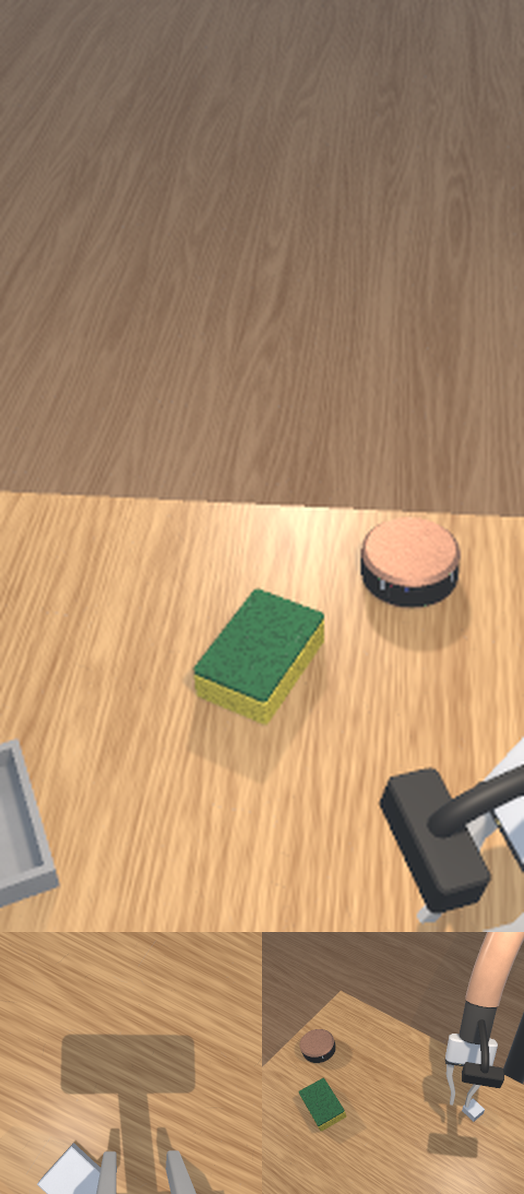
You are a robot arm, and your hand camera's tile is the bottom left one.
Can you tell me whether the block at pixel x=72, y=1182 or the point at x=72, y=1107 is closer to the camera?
The block at pixel x=72, y=1182.
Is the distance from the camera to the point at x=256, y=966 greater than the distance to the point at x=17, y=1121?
Yes.
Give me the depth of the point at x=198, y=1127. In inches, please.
Approximately 8.6 inches.
